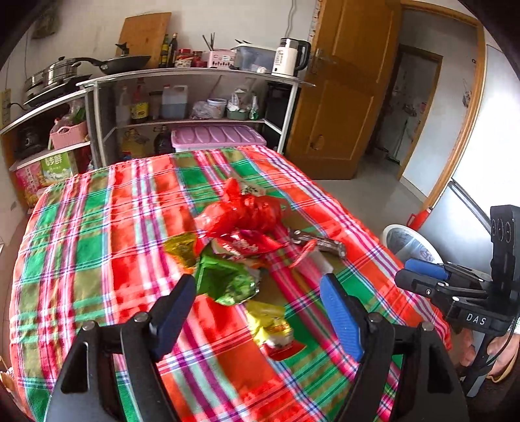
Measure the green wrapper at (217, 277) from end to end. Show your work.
True size ≈ 5.7 cm
Edge pixels: (197, 268), (255, 295)
Size in the image = √((255 − 197)² + (295 − 268)²) = 64 px
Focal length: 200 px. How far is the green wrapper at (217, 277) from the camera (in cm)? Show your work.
Distance = focal length × true size / size in the image = 200 × 5.7 / 64 = 17.8 cm
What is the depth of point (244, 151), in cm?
44.3
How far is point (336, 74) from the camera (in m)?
0.932
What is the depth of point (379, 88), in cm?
106.5
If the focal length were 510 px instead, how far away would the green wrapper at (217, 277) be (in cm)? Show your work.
Distance = focal length × true size / size in the image = 510 × 5.7 / 64 = 45.4 cm
